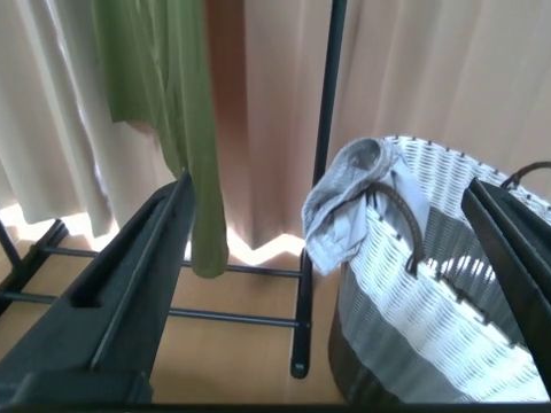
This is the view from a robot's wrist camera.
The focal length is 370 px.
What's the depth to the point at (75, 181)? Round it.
about 100 cm

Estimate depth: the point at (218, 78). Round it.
about 82 cm

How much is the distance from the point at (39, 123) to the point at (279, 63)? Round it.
about 58 cm

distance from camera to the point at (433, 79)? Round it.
about 75 cm

